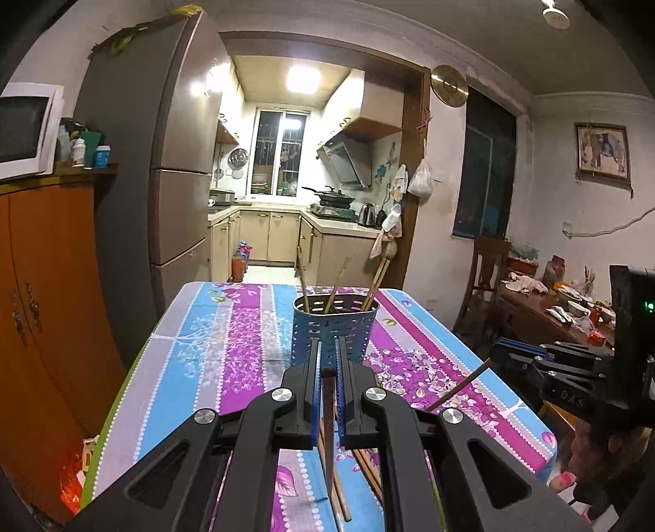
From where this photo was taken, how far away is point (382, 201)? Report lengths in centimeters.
The camera is 209.0cm from point (382, 201).
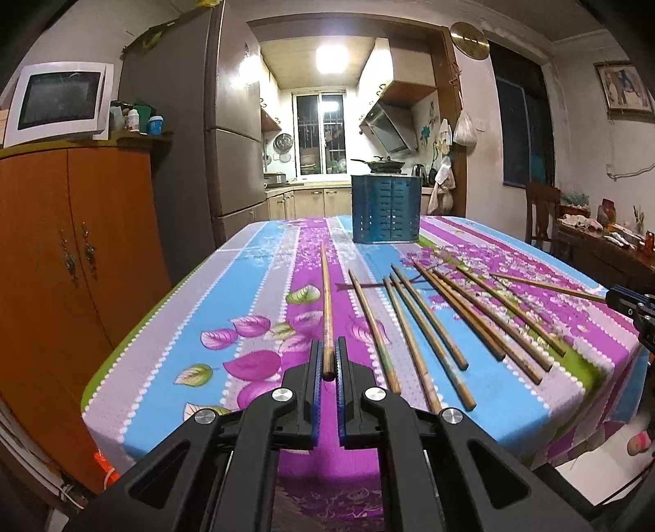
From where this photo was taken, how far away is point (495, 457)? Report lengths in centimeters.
The camera is 4.3cm from point (495, 457).
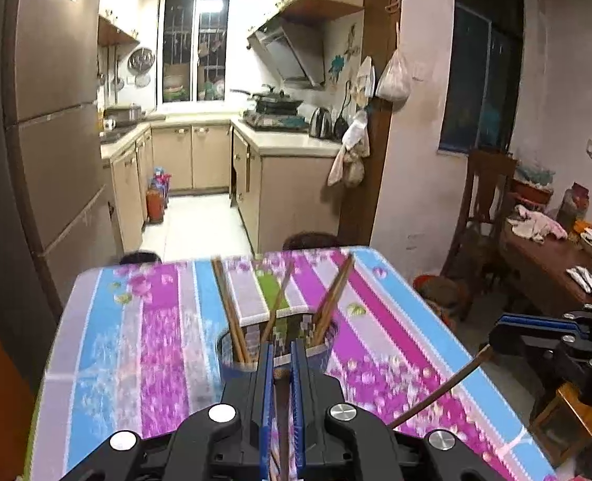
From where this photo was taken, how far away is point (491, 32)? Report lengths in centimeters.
The camera is 148.6cm from point (491, 32).
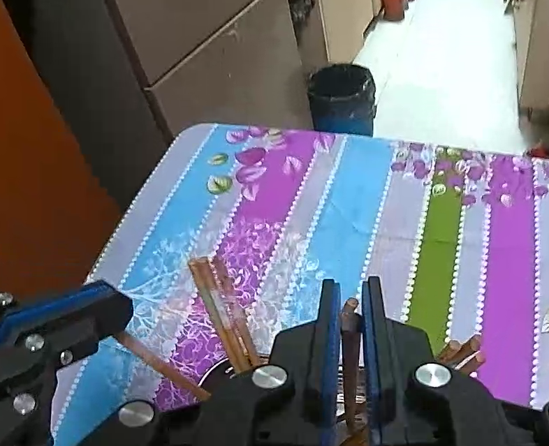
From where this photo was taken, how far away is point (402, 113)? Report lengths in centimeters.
The camera is 175.2cm from point (402, 113).
